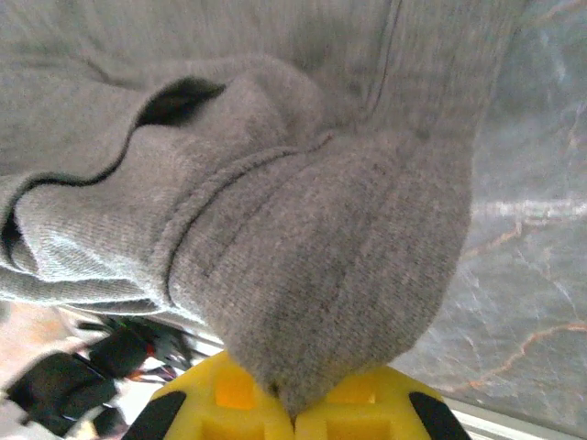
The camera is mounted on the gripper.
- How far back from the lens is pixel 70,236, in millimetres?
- around 107 millimetres
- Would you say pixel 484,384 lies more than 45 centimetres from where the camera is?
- no
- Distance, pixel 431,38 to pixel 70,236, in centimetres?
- around 15.7 centimetres
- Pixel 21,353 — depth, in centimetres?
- around 65.5 centimetres
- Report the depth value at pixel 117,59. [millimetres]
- around 239 millimetres
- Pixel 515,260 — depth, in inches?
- around 7.4 inches
